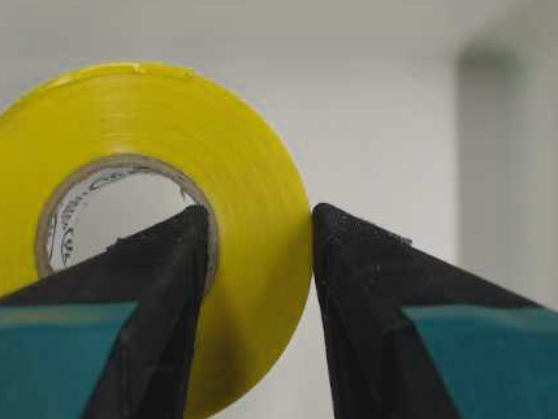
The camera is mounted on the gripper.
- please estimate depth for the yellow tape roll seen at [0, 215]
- The depth is 14.4 cm.
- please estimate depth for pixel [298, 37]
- The depth is 23.2 cm.
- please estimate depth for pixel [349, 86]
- The depth is 23.4 cm.
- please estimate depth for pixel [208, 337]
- The depth is 14.8 cm.
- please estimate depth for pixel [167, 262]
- The depth is 12.2 cm.
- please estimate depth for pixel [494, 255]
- The depth is 22.5 cm.
